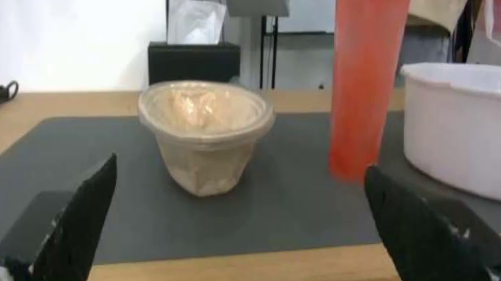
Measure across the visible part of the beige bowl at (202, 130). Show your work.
Actual span ≈ 14.5 cm
Opposite edges: (141, 93), (249, 159)
Apparent span = √((249 − 141)² + (159 − 93)²) = 127 px
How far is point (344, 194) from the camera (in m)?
0.351
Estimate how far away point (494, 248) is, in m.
0.077
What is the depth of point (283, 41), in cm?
280.2
